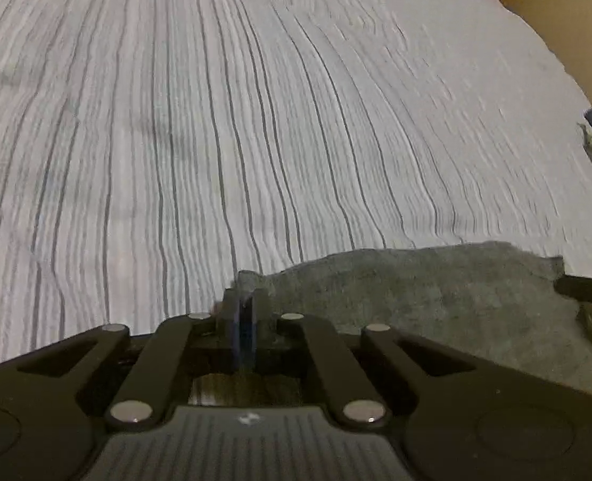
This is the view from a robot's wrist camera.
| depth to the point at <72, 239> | 0.132 m |
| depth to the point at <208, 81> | 0.220 m |
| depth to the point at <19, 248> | 0.119 m |
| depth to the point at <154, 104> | 0.192 m |
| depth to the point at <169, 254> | 0.149 m |
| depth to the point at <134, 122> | 0.178 m |
